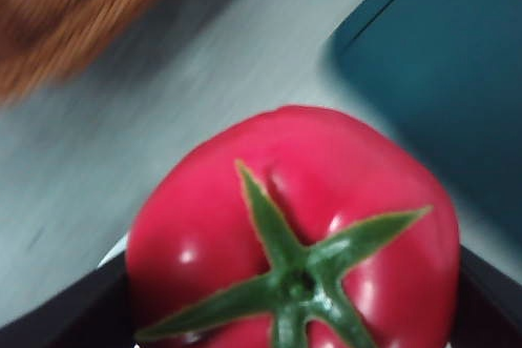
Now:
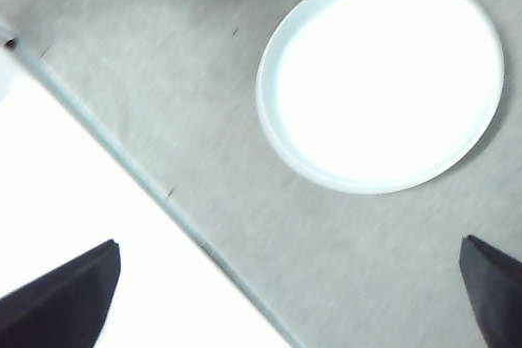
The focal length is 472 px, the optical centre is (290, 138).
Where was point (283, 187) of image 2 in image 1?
out of view
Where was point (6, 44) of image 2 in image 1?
out of view
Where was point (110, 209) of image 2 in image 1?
out of view
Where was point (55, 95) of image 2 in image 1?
out of view
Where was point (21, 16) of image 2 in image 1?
out of view
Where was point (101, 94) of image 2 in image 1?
out of view
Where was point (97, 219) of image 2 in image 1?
out of view
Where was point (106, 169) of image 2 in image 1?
out of view
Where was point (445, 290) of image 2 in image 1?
out of view
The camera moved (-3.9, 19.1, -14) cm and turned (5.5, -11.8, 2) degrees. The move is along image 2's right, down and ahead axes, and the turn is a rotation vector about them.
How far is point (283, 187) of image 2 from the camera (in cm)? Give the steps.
Match in image 1: out of view, so can't triangulate
Depth by eye ~ 37.7 cm
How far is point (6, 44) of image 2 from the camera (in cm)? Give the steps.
Match in image 1: out of view, so can't triangulate
Depth by eye ~ 51.2 cm
